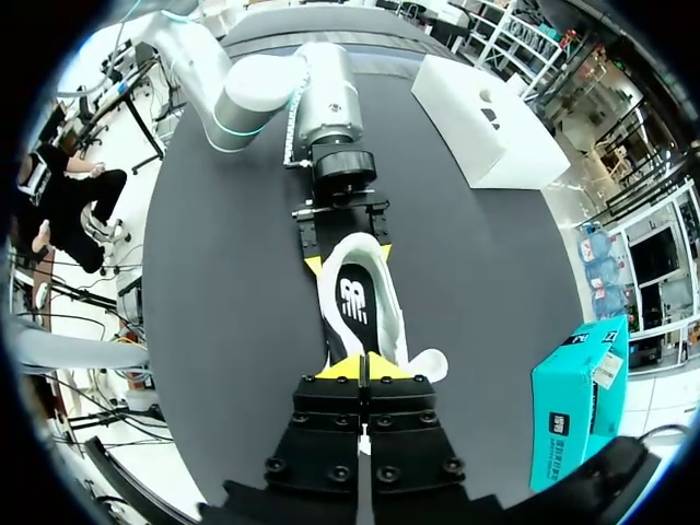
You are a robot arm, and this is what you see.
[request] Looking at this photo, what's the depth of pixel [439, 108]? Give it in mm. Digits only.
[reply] 439
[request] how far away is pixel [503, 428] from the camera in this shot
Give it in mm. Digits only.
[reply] 307
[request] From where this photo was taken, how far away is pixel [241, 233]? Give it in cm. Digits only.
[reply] 32.9
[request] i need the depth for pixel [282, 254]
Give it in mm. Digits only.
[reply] 333
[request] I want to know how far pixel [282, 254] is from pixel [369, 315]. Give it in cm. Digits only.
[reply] 15.9
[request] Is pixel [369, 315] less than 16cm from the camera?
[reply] No
